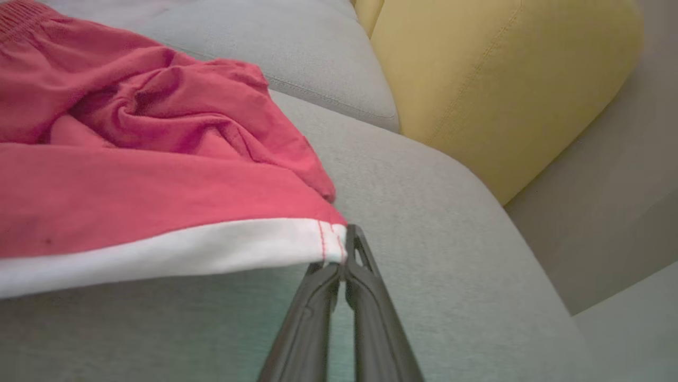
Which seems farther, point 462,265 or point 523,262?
point 523,262

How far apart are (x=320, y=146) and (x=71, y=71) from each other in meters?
0.185

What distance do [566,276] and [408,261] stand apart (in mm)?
511

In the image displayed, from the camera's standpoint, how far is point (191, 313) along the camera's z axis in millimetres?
122

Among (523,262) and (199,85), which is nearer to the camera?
(199,85)

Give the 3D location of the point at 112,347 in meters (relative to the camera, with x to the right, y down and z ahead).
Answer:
(-0.094, 0.056, 0.104)

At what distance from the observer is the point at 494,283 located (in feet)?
0.742

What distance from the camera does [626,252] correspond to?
0.465 meters

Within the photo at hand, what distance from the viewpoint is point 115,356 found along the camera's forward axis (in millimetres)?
103

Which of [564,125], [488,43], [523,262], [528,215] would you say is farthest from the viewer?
[528,215]

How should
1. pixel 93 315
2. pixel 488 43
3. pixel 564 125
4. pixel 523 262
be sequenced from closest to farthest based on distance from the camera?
pixel 93 315 → pixel 523 262 → pixel 488 43 → pixel 564 125

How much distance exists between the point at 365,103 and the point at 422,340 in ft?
1.600

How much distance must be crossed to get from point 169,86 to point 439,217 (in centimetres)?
24.2

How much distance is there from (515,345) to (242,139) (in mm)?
238

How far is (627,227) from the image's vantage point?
0.423m

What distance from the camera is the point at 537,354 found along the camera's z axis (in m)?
0.192

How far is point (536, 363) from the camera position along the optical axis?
185mm

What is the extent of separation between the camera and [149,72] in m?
0.154

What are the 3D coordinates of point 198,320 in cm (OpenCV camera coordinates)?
(-6.6, 5.1, 12.2)

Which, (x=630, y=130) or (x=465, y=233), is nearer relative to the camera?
(x=465, y=233)

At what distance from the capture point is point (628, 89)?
0.445 metres

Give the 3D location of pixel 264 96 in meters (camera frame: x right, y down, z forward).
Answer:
(-0.053, -0.081, 0.182)

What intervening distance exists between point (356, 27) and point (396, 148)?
102.9 centimetres
